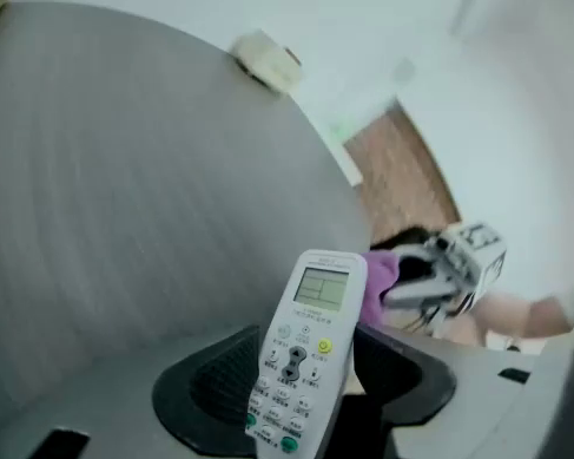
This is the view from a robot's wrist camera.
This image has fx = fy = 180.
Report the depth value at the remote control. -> 6.5cm
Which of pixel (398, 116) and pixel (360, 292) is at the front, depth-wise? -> Pixel (360, 292)
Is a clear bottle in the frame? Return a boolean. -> False
